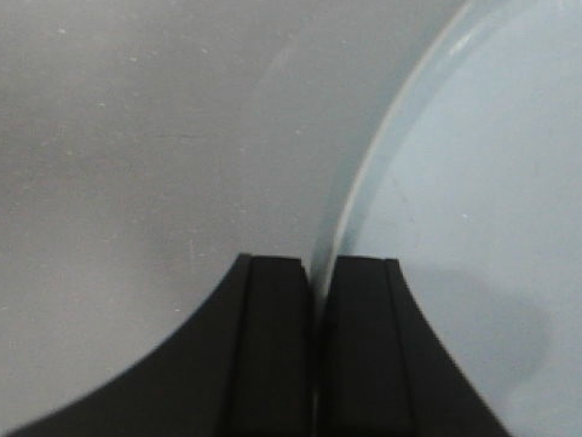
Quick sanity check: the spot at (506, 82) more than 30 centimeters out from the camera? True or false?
False
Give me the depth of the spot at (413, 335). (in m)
Maybe 0.092 meters.
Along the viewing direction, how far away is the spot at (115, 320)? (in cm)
19.0 centimeters.
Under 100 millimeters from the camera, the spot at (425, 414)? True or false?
True
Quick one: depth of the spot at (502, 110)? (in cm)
About 14.7 centimeters.
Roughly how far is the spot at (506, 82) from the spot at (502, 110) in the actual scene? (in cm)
The distance is about 0.7 centimeters.
